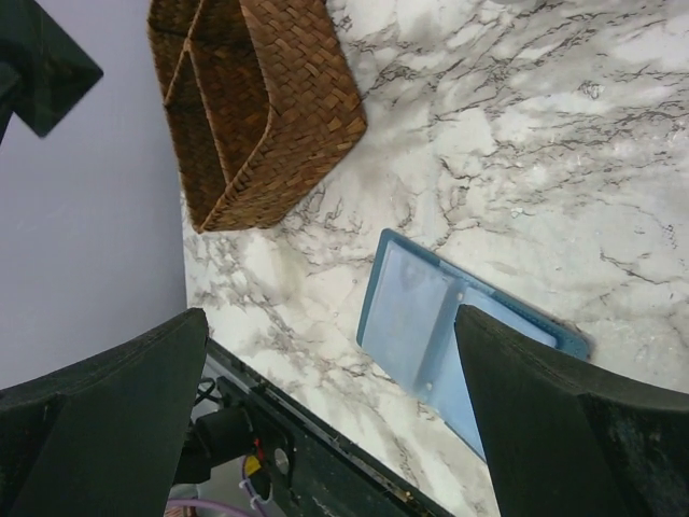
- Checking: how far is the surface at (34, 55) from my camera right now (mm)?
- The z-distance from the camera to the surface at (34, 55) is 231mm.
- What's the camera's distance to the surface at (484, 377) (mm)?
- The z-distance from the camera to the surface at (484, 377) is 116mm.
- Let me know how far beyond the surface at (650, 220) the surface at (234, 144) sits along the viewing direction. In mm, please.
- The range offset of the surface at (234, 144) beyond the surface at (650, 220) is 168mm.
